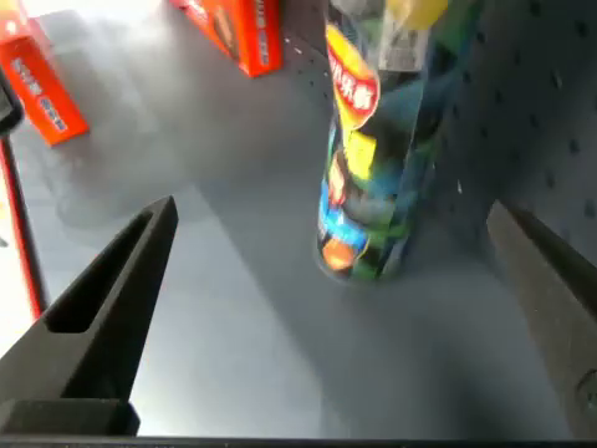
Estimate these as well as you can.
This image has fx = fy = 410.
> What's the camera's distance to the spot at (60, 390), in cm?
The spot at (60, 390) appears at a camera distance of 6.5 cm.
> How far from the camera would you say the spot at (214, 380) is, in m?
Looking through the camera, the spot at (214, 380) is about 0.265 m away.
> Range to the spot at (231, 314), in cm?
Seen from the camera, the spot at (231, 314) lies at a depth of 29.2 cm.
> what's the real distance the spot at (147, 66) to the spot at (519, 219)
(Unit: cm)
The estimated distance from the spot at (519, 219) to the spot at (147, 66) is 47.9 cm.
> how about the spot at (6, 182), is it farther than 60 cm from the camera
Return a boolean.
False
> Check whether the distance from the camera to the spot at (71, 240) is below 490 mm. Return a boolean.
True
